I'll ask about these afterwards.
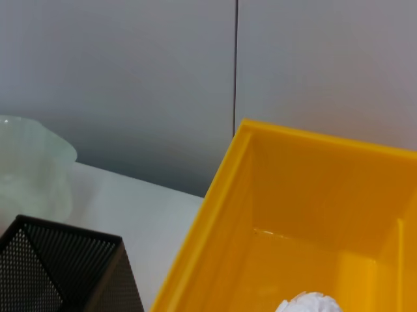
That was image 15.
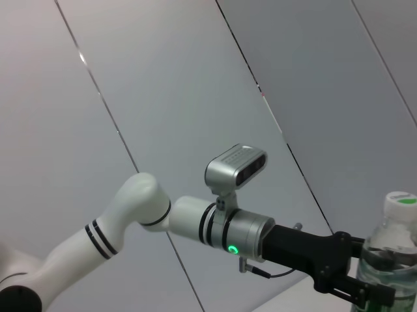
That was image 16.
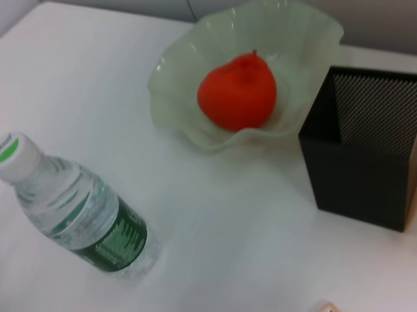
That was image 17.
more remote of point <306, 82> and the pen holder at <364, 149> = point <306, 82>
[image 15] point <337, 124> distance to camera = 32.5 centimetres
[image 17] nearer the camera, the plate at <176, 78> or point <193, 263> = point <193, 263>
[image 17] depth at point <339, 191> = 30.5 centimetres
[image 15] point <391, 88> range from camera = 29.0 centimetres
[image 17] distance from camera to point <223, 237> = 36.4 centimetres
